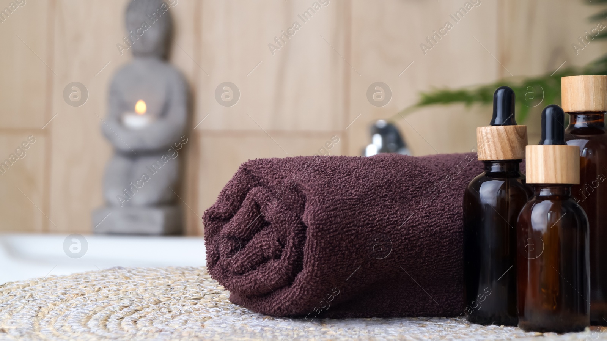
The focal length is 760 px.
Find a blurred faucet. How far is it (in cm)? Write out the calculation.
Pixel: (385, 140)
Opposite edges: (371, 136), (410, 151)
Size in pixels = √((410 − 371)² + (151 − 136)²) = 42 px
True size ≈ 4.3 cm
Depth = focal length × true size ÷ size in pixels = 760 × 4.3 ÷ 42 = 77.8 cm
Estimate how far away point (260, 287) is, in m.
0.392
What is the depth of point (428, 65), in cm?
100.9
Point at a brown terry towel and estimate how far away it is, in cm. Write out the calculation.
Pixel: (342, 234)
Opposite edges: (206, 241), (461, 229)
Size in pixels = √((461 − 206)² + (241 − 229)²) = 255 px
True size ≈ 13.3 cm
Depth = focal length × true size ÷ size in pixels = 760 × 13.3 ÷ 255 = 39.6 cm
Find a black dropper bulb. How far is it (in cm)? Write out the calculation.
Pixel: (503, 107)
Opposite edges: (502, 125), (504, 86)
Size in pixels = √((504 − 502)² + (125 − 86)²) = 39 px
True size ≈ 1.9 cm
Depth = focal length × true size ÷ size in pixels = 760 × 1.9 ÷ 39 = 37.0 cm
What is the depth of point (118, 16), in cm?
102.4
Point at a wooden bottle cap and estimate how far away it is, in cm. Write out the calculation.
Pixel: (553, 164)
Opposite edges: (527, 163), (579, 165)
Size in pixels = √((579 − 527)² + (165 − 163)²) = 52 px
True size ≈ 2.4 cm
Depth = focal length × true size ÷ size in pixels = 760 × 2.4 ÷ 52 = 35.1 cm
